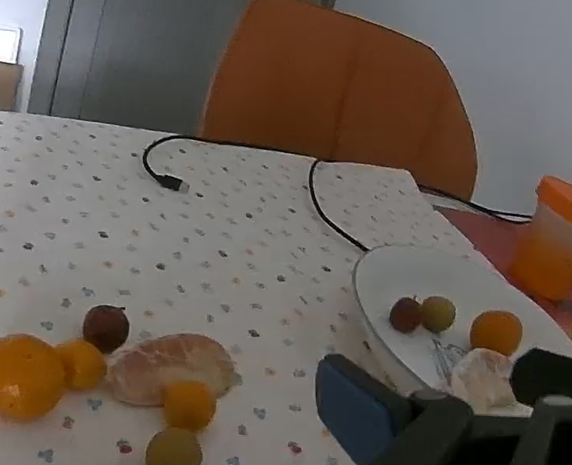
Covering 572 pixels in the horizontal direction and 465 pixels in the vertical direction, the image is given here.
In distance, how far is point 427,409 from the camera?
9.8cm

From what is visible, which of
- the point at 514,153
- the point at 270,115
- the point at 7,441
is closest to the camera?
the point at 7,441

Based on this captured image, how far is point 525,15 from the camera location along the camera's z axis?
3.877ft

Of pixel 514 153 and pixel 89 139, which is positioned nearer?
pixel 89 139

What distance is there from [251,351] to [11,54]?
5.006 ft

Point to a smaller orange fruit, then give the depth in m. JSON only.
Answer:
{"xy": [80, 363], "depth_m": 0.267}

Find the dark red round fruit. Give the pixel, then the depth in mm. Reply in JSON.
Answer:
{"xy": [106, 327], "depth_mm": 298}

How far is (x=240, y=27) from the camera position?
30.23 inches

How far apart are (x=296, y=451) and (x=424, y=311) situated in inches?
7.15

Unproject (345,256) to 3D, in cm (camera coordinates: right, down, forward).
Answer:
(5.1, 2.0, 50.1)

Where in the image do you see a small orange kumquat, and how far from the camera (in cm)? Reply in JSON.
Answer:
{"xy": [189, 404], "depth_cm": 27.1}

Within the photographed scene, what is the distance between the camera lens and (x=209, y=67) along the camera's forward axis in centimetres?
181.6

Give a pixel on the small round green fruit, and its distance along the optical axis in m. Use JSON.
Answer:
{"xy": [174, 458], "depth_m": 0.238}

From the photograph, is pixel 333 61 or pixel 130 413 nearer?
pixel 130 413

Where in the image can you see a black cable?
[171, 182]

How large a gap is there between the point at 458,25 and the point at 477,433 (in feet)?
4.77

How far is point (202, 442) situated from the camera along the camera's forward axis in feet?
0.90

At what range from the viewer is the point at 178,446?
243 mm

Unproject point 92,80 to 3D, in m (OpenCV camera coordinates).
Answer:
(-0.578, -0.468, 1.687)

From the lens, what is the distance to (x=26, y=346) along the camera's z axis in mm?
239

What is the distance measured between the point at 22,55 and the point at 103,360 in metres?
1.57

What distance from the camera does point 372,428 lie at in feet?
0.37
